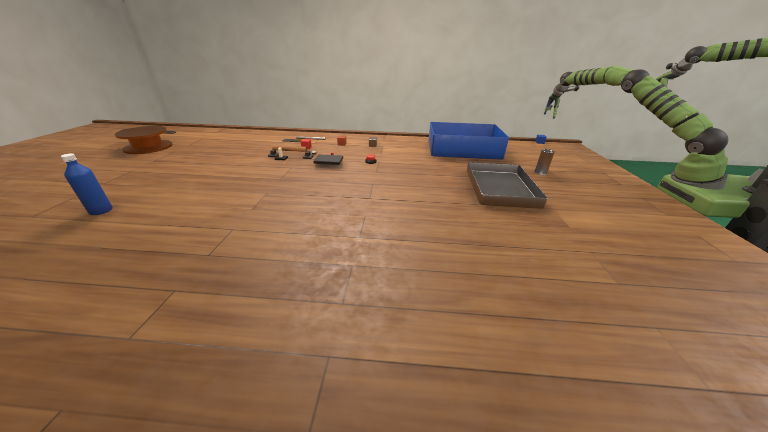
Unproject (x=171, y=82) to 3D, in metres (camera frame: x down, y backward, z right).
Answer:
(-2.037, -4.222, -3.242)

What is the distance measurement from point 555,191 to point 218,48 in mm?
4693

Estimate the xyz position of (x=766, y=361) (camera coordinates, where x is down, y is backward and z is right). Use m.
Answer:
(0.311, -0.592, 0.818)

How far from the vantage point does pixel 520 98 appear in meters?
3.96

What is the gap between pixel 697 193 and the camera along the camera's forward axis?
117.9 centimetres

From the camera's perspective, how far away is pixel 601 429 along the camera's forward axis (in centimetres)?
48.0

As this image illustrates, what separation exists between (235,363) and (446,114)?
4.21 meters

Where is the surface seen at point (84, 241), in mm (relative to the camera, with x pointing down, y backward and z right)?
(82, -891, -964)

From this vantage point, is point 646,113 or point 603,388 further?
point 646,113

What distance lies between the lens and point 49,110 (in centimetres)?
302.1

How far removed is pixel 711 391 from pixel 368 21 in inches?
169.61

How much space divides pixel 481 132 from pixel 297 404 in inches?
69.99

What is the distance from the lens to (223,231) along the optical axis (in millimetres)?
952

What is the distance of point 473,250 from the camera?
89.2 centimetres

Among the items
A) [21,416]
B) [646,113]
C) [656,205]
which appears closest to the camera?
[21,416]

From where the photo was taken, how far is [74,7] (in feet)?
10.47

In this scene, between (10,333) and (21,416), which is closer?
(21,416)

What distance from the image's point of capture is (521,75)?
3.81 meters

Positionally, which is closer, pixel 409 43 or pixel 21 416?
pixel 21 416

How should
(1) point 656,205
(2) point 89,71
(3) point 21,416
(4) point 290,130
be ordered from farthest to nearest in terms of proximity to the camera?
(2) point 89,71
(4) point 290,130
(1) point 656,205
(3) point 21,416

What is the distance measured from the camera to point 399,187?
1.27m

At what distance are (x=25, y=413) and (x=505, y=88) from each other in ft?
15.33

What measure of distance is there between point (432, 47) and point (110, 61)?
4.23m
